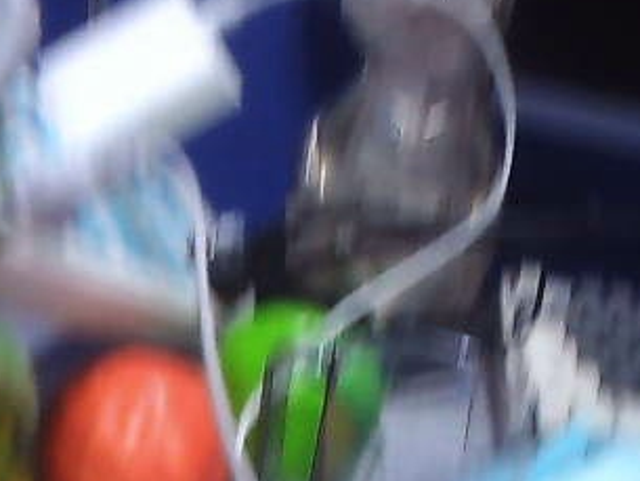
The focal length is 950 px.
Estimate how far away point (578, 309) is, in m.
0.560
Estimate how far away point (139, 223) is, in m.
0.409
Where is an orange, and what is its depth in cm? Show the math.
Pixel: (135, 463)
Opposite edges: (45, 453), (221, 453)
Apparent size = 221 - 45 = 176 px
True size ≈ 6.4 cm
Depth = focal length × true size / apparent size = 950 × 6.4 / 176 = 34.5 cm
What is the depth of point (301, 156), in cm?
53.3
